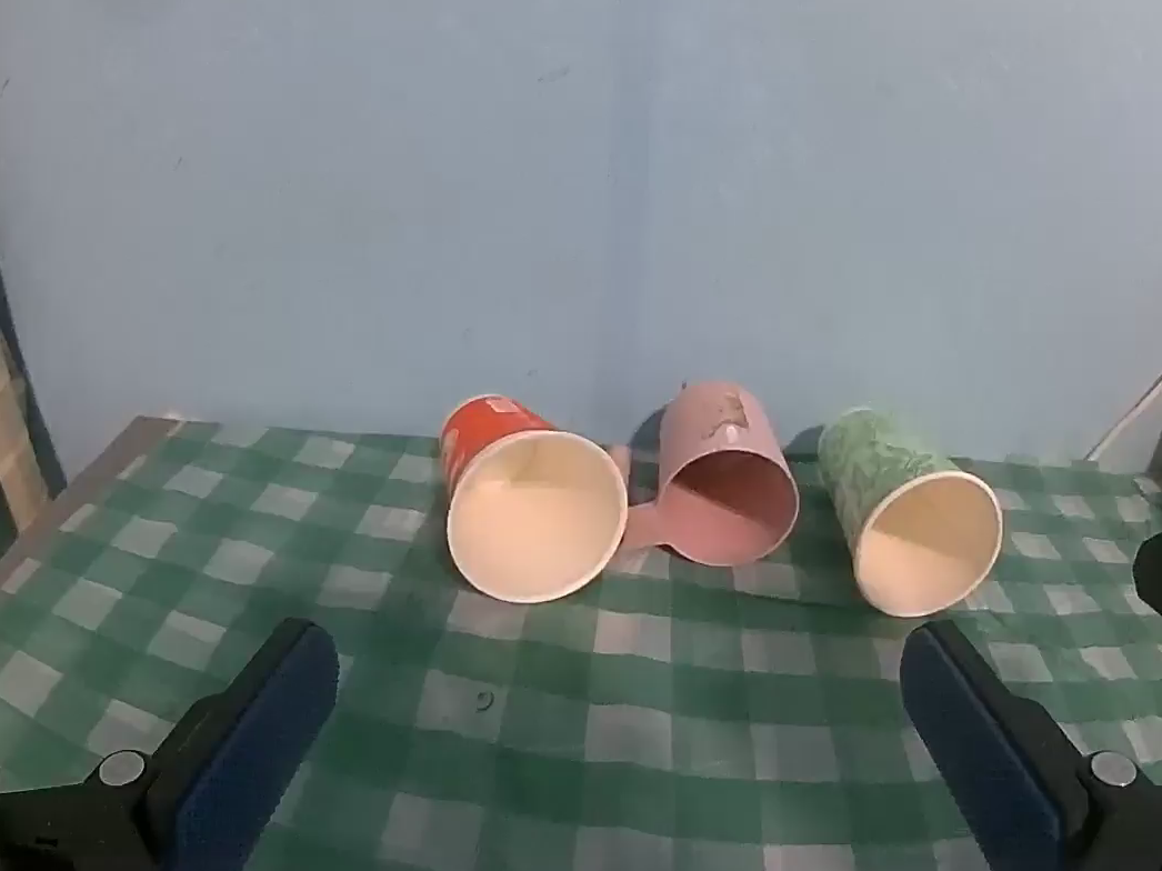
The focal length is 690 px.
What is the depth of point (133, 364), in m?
0.425
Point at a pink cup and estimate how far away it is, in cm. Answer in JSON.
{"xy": [729, 492], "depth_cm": 39.2}
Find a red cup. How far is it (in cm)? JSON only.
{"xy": [534, 517], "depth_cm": 36.4}
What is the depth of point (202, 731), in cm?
6.7
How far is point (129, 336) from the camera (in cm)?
41.4
